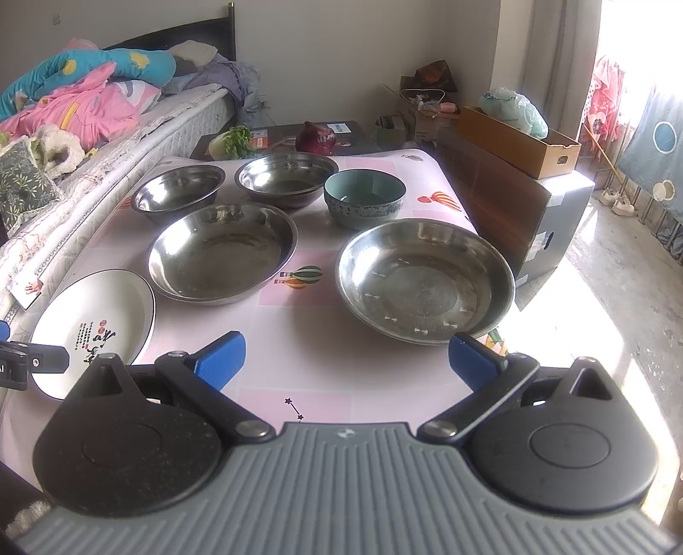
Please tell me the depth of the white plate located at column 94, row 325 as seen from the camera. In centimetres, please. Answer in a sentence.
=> Relative to the camera, the white plate located at column 94, row 325 sits at a depth of 28.5 cm.
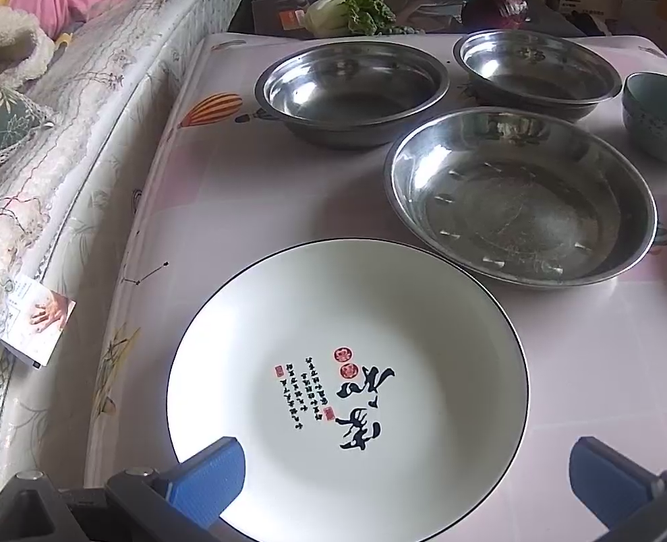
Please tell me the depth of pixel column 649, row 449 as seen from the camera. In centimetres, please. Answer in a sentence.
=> Relative to the camera, pixel column 649, row 449 sits at a depth of 23.0 cm.
